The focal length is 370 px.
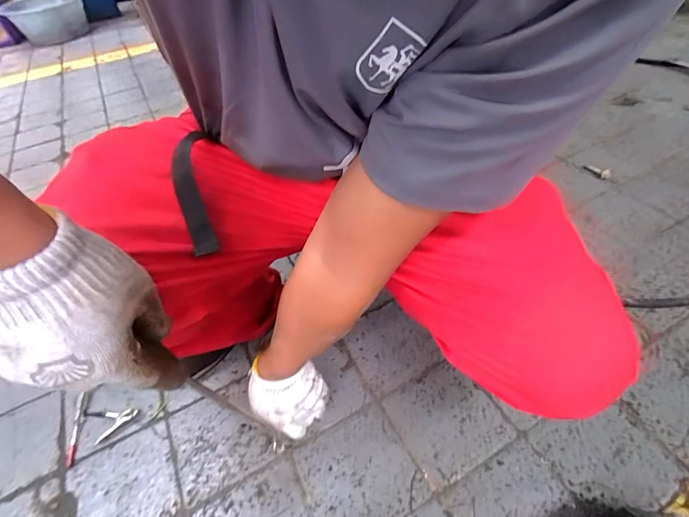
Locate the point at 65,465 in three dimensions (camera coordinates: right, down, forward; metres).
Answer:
(-0.420, 0.314, 0.572)

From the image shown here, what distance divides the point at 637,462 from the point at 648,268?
39.9 cm

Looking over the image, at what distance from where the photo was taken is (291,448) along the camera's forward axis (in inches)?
21.44

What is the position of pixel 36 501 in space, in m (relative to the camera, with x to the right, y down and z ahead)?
(-0.439, 0.347, 0.541)

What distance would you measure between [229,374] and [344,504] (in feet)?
0.928

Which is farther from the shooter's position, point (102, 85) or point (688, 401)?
point (102, 85)

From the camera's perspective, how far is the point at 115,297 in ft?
0.776

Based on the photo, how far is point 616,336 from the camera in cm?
32.0

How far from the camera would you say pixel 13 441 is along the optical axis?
23.90 inches

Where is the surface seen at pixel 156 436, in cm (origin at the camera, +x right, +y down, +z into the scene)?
(-29.1, 27.7, 58.3)

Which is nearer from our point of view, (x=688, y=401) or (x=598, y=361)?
(x=598, y=361)

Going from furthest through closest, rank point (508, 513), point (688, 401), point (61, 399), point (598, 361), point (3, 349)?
point (61, 399) → point (688, 401) → point (508, 513) → point (598, 361) → point (3, 349)

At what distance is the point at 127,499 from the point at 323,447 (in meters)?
0.280

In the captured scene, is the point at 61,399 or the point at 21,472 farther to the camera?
the point at 61,399

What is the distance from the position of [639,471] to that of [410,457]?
306 mm

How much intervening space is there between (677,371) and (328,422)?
0.559 meters

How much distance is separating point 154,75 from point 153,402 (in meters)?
1.582

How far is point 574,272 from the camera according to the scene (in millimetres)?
351

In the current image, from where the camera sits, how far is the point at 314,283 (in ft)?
1.115

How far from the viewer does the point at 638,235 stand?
0.773 metres

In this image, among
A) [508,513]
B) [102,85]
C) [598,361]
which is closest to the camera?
[598,361]

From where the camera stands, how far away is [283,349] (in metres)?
0.420

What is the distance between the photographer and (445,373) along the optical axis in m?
0.597
